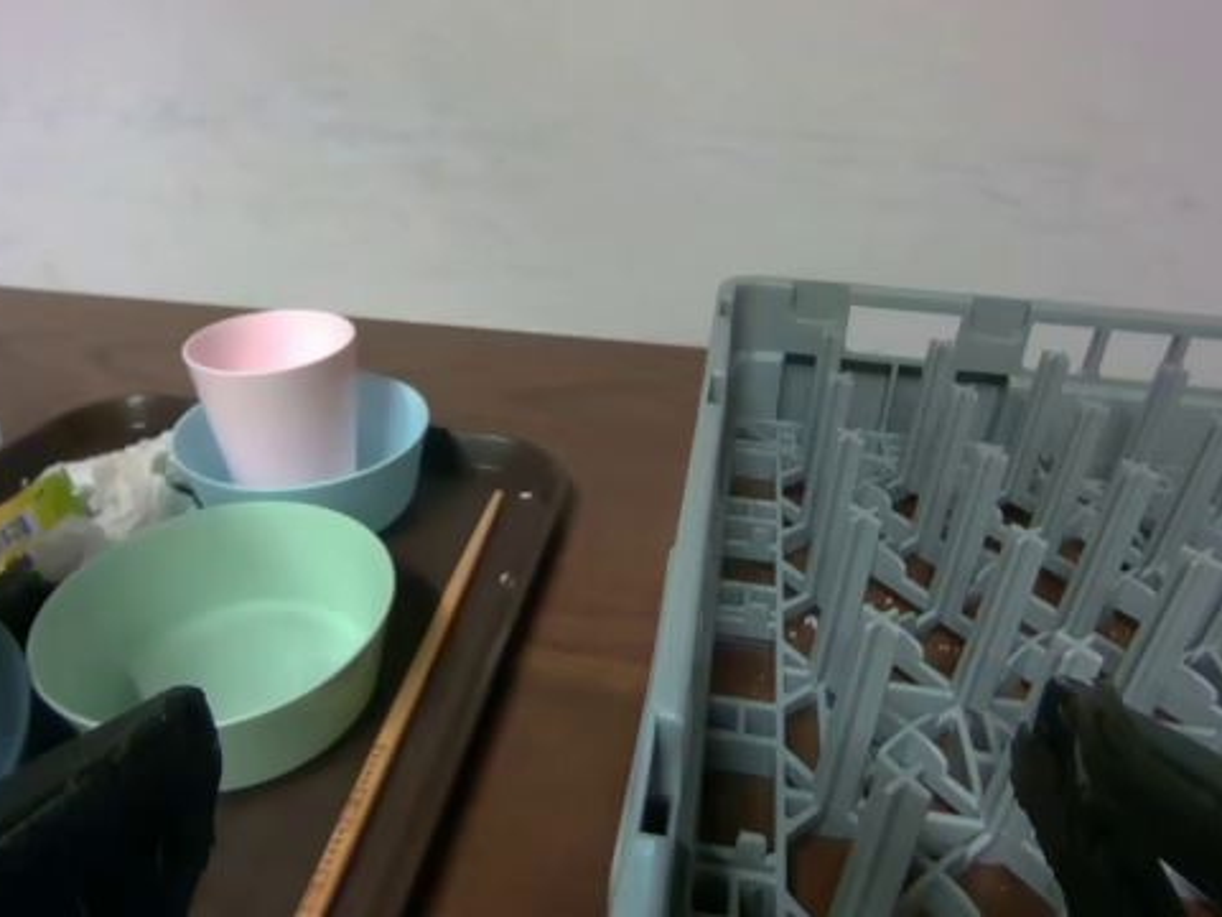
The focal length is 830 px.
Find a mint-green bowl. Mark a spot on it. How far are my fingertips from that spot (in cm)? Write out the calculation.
Where the fingertips would meet: at (604, 758), depth ~ 9.5 cm
Mint-green bowl: at (232, 602), depth ~ 33.9 cm
Ahead = object depth - fingertip depth = 33.9 - 9.5 = 24.4 cm
Right of the fingertips ~ -15.4 cm
Down from the fingertips ~ 2.6 cm
Distance = sqrt(ahead**2 + right**2 + down**2) = sqrt(24.4**2 + (-15.4)**2 + 2.6**2) = 29.0 cm
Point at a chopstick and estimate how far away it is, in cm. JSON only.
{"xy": [362, 801], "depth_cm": 27.0}
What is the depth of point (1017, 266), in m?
0.543
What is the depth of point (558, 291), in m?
0.609
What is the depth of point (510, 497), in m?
0.428
